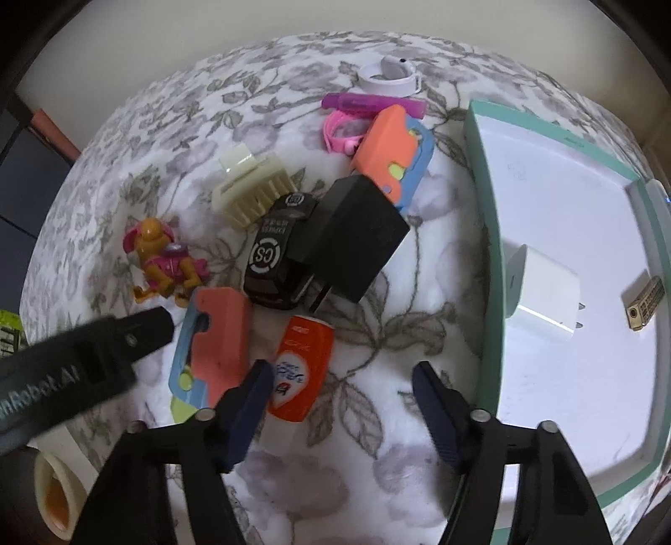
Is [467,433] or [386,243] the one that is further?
[386,243]

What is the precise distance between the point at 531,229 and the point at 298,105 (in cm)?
22.5

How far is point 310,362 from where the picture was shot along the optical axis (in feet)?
0.40

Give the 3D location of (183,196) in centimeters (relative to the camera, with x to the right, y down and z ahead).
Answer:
(-13.8, -8.7, 18.5)

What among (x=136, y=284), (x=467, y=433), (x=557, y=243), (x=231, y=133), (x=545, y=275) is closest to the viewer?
(x=467, y=433)

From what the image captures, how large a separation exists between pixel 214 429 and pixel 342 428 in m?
0.08

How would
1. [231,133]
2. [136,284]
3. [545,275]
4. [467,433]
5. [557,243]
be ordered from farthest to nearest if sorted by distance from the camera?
[231,133], [136,284], [557,243], [545,275], [467,433]

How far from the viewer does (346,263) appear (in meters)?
0.12

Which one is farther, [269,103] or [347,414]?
[269,103]

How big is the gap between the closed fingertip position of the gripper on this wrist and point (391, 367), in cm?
2.6

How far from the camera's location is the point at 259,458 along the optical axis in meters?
0.12

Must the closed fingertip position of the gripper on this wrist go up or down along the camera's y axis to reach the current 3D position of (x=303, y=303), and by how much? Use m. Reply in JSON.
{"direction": "up", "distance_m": 0.032}

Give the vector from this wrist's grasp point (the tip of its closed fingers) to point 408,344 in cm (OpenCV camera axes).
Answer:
(3.5, -1.0, 0.2)

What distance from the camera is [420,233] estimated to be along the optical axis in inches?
5.75

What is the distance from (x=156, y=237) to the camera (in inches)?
5.45

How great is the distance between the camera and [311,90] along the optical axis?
0.20m

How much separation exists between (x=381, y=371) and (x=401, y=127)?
0.475 feet

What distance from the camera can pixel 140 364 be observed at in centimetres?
15.0

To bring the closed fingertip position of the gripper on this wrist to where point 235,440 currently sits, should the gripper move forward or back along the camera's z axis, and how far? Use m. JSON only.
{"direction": "back", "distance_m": 0.062}

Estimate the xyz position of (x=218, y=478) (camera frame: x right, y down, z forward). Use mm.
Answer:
(-31, 46, 47)

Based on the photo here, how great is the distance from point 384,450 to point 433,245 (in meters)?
0.12

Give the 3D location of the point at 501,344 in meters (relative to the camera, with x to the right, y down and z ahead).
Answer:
(0.070, 0.021, 0.096)

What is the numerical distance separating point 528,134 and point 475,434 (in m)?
0.23

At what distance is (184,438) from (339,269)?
91mm

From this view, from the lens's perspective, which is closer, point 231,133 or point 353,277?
point 353,277

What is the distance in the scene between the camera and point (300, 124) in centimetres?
18.6

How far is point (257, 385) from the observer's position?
0.09 metres
